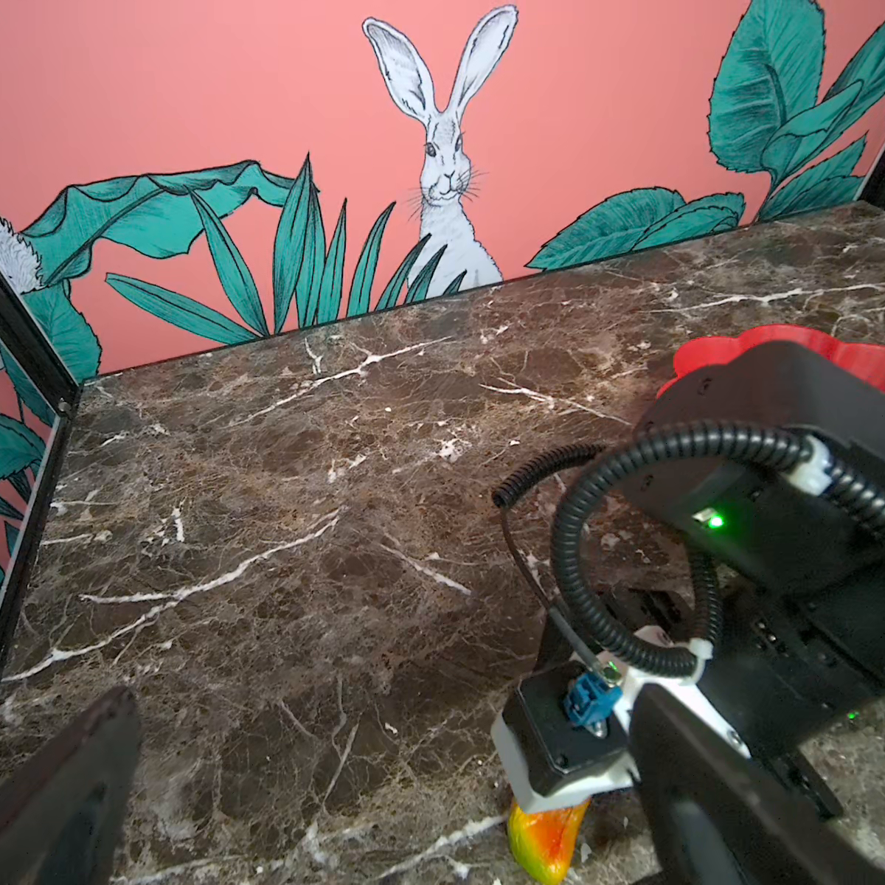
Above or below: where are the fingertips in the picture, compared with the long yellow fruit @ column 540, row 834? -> above
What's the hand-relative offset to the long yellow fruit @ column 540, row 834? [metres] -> 0.09 meters right / 0.21 meters down / 0.08 meters forward
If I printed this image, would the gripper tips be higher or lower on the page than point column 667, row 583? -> lower
